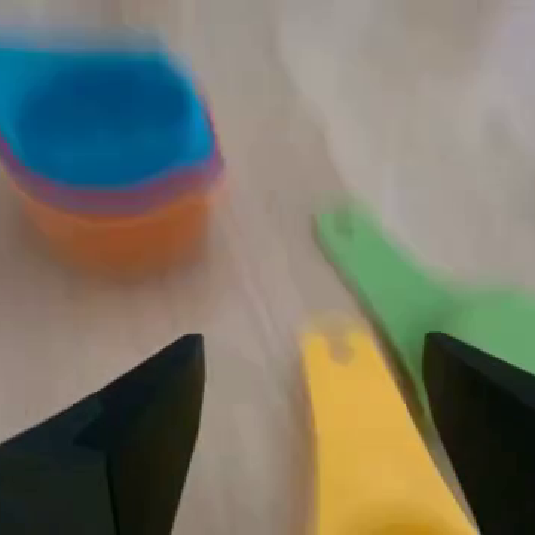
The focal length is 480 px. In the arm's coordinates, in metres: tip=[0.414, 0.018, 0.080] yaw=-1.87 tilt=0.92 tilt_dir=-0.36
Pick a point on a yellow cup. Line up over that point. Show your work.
Yellow cup: pixel (360, 433)
Going straight down, the gripper lands at: (277, 438)
Error right in the picture: about 0.025 m
Error up in the picture: about -0.004 m
Picture right, in the arm's axes = (cos(yaw), sin(yaw)) = (cos(-1.87), sin(-1.87)) = (-0.295, -0.956)
Picture up, in the arm's axes = (-sin(yaw), cos(yaw)) = (0.956, -0.295)
Move = error right * picture right + error up * picture up = 0.025 * (-0.295, -0.956) + (-0.004) * (0.956, -0.295) = (-0.011, -0.023) m
Goal = tip + move = (0.414, 0.018) + (-0.011, -0.023) = (0.403, -0.005) m
Length of the move = sqrt((-0.011)^2 + (-0.023)^2) = 0.025 m
Lined up before the move (within 0.02 m)? 0.025 >= 0.02, so no
